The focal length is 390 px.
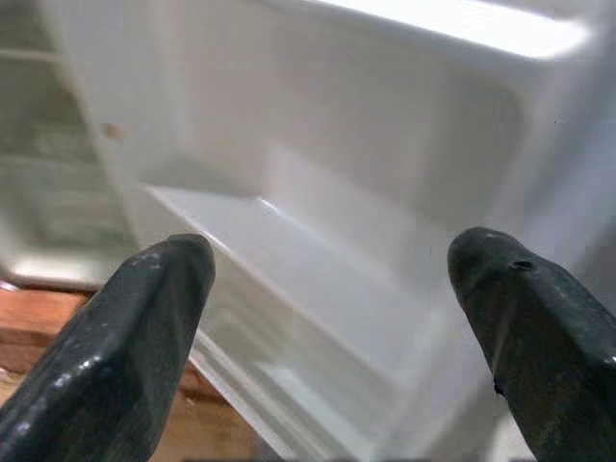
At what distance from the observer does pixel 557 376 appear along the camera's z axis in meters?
0.064

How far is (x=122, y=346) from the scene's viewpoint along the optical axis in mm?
58

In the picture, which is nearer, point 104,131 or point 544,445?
point 544,445

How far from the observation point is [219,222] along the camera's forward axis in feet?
1.222

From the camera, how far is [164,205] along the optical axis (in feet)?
1.292

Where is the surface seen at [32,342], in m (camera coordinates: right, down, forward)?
(-0.570, 0.221, 0.797)

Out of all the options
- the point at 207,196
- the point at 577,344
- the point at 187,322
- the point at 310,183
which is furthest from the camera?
the point at 207,196

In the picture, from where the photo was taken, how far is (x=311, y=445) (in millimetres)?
516

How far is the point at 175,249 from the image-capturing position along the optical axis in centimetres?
8.3

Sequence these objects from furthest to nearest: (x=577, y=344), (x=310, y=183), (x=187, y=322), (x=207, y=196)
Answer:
(x=207, y=196), (x=310, y=183), (x=187, y=322), (x=577, y=344)

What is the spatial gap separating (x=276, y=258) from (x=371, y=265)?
0.085 meters

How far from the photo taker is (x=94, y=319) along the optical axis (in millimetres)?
62

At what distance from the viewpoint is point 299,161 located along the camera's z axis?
319mm

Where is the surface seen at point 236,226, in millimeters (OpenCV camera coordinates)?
(-70, -7, 369)

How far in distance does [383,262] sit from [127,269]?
255 mm

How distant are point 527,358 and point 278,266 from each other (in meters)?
0.283

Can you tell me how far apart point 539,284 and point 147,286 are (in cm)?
7.0

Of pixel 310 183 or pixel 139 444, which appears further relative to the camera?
pixel 310 183

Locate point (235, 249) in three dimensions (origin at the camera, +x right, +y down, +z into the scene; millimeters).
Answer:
(-69, 15, 357)

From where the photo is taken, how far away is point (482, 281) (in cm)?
8.6

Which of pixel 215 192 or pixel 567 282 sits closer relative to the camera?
pixel 567 282

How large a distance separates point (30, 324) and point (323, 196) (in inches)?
30.43
